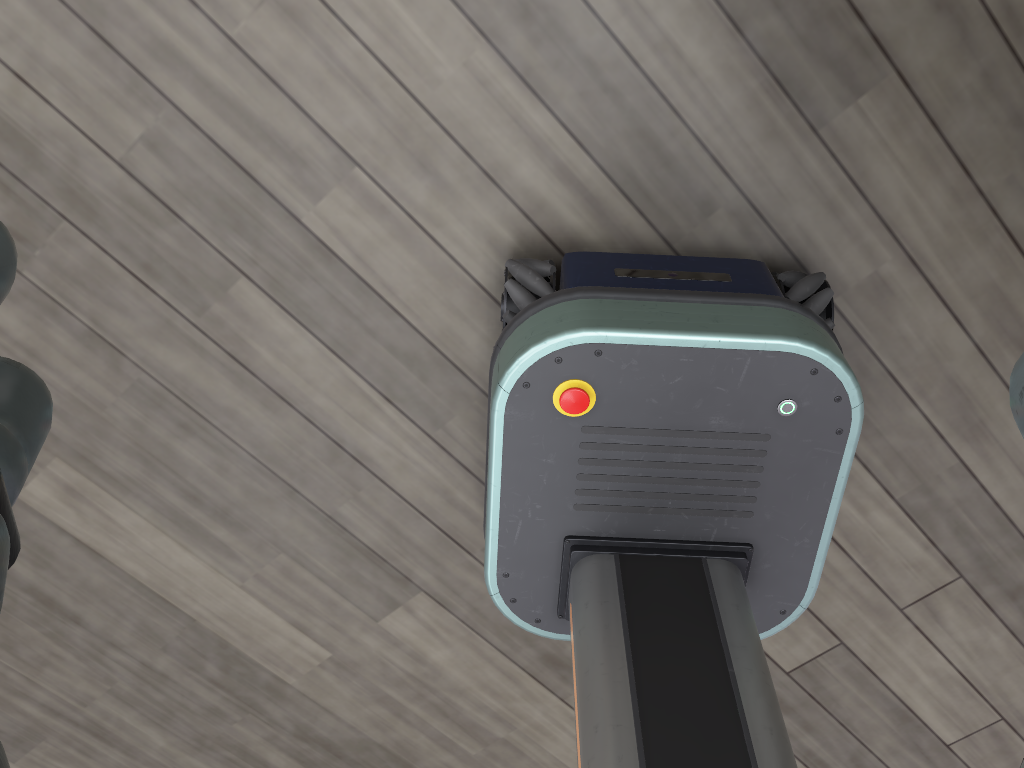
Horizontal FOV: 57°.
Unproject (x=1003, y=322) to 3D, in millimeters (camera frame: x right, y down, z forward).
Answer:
(660, -83, 1264)

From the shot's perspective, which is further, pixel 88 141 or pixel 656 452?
pixel 88 141

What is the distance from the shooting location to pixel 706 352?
3.314ft

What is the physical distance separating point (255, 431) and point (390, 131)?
49.4 centimetres

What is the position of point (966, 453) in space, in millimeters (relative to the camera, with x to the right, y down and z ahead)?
(663, 101, 1373)

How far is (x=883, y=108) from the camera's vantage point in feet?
3.681

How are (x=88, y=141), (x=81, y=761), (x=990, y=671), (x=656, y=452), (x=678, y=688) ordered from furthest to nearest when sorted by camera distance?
(x=81, y=761) → (x=990, y=671) → (x=88, y=141) → (x=656, y=452) → (x=678, y=688)

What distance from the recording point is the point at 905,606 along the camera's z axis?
1.527 m

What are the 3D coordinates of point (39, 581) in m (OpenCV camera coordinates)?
(-0.766, 0.320, 1.525)

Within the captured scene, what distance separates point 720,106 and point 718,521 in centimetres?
49.6

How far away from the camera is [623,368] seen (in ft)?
3.351

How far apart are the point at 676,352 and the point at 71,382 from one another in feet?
2.832

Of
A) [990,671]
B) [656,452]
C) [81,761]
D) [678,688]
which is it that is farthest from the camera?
[81,761]

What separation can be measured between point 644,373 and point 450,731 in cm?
96.0

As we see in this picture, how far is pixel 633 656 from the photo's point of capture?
989 millimetres

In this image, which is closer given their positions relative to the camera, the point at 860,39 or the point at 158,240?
the point at 860,39

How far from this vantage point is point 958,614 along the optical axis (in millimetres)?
1534

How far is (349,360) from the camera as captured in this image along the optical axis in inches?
51.48

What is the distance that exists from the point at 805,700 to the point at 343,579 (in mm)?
829

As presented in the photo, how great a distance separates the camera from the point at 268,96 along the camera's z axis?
112.5 centimetres

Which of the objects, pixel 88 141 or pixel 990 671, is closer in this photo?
pixel 88 141

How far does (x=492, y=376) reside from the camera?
3.665ft

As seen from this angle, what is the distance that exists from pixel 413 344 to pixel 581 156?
34.4 centimetres
